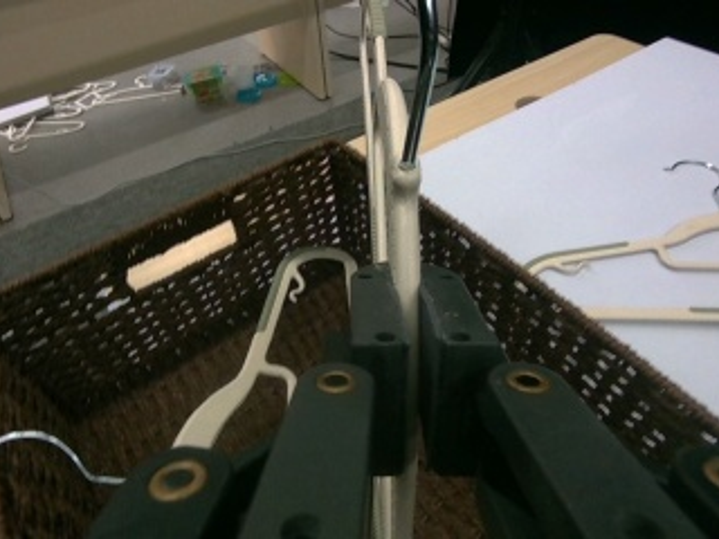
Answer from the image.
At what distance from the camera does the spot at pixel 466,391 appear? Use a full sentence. From where the picture was taken, the spot at pixel 466,391 is about 7.9 centimeters away.
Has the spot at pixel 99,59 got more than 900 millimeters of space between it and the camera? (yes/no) Yes.
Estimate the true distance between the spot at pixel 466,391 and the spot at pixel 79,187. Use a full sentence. The straight-line distance between the spot at pixel 466,391 and the spot at pixel 79,187 is 162.1 centimeters.
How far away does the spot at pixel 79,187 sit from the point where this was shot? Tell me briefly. The depth of the spot at pixel 79,187 is 143.7 centimeters.
